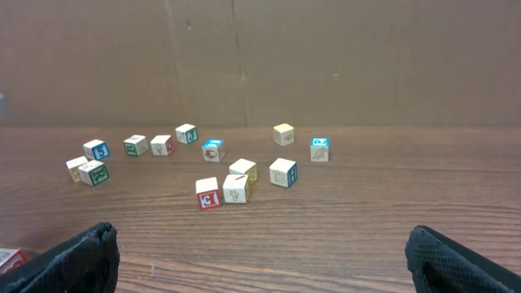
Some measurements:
If the picture were mirrored top-to-bottom, would the red-and-white block at <4, 259> then sit nearer the top edge than the white cube at <284, 166>? -> yes
Sweeping a ruler's edge bottom-to-top across the picture, which object does it meet first, the white cube at <284, 166> or the red-and-white block at <4, 259>? -> the red-and-white block
Pulling the red-and-white block at <4, 259> to centre it in the picture: is the leading edge its left or right side? -> right
Is the white cube at <284, 166>'s center x pixel coordinate less than the red-and-white block at <4, 259>'s? -> no
